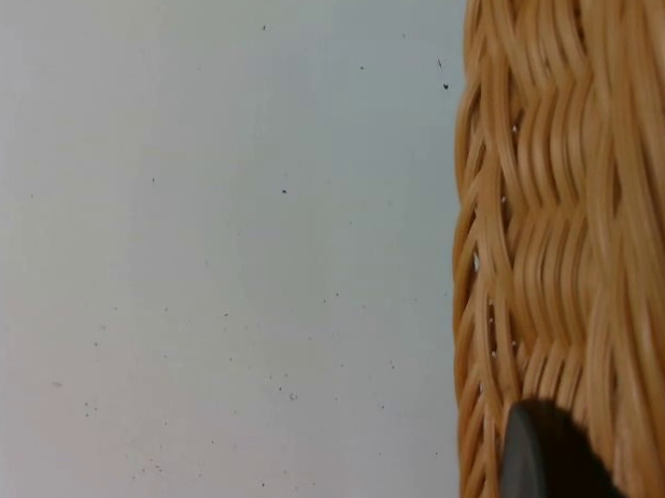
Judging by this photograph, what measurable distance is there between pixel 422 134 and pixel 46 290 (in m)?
0.166

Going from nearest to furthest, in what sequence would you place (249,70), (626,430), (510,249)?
(626,430) → (510,249) → (249,70)

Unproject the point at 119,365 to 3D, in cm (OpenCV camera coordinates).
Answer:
(-7.6, 4.2, 23.7)

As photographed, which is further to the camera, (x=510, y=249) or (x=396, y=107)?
(x=396, y=107)

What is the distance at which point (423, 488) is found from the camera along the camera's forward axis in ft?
0.923

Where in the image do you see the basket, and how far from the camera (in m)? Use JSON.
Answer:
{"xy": [568, 235], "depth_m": 0.110}

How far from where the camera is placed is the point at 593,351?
9.8 centimetres

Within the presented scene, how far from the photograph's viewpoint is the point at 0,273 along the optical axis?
0.734 feet

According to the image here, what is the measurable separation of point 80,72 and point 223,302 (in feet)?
0.320

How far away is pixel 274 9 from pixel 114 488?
194mm

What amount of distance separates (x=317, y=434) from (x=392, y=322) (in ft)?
0.183

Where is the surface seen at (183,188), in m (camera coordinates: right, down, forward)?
(-0.056, -0.023, 0.251)

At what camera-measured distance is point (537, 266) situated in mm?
116

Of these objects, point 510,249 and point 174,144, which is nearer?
point 510,249

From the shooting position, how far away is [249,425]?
0.834 feet

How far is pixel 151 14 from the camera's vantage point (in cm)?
25.2

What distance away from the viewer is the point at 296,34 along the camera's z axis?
0.275 meters

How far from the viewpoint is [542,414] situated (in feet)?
0.353
